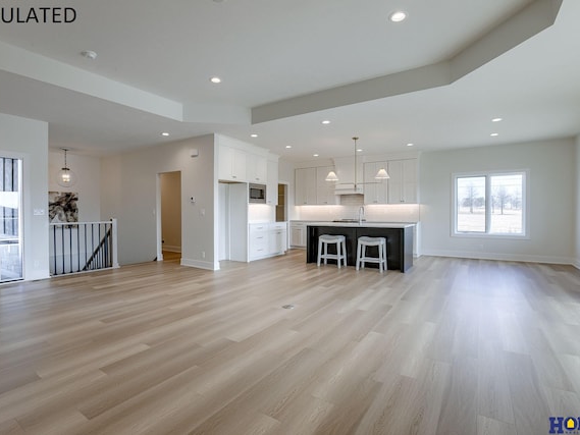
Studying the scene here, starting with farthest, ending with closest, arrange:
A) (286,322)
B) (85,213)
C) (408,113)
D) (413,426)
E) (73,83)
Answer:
(85,213)
(408,113)
(73,83)
(286,322)
(413,426)

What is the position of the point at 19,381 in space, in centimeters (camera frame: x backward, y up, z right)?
(-213, -114, -188)

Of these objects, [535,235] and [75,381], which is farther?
[535,235]

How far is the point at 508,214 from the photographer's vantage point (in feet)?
24.6

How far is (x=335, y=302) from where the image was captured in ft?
13.2

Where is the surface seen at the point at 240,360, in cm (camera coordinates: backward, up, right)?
(-246, -114, -40)

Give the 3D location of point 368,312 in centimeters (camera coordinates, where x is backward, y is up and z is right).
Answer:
(-362, -111, 91)

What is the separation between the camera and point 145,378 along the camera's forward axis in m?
2.18

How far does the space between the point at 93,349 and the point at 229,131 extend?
463cm

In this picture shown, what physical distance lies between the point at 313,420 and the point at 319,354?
829 mm

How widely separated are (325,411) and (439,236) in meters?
7.42

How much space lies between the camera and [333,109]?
15.8 feet

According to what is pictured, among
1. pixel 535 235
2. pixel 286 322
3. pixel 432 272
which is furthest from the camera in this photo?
pixel 535 235

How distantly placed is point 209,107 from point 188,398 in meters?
4.79

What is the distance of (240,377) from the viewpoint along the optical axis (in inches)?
86.8

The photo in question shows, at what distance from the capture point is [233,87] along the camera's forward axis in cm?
468

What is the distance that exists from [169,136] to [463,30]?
546 centimetres

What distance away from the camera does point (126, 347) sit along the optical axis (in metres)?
2.67

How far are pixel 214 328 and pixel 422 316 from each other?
7.48 feet

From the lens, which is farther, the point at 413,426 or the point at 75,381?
the point at 75,381

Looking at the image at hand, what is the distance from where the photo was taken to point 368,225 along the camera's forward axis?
6.42 metres

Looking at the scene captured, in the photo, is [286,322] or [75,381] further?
[286,322]

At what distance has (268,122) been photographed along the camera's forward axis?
5.56 metres
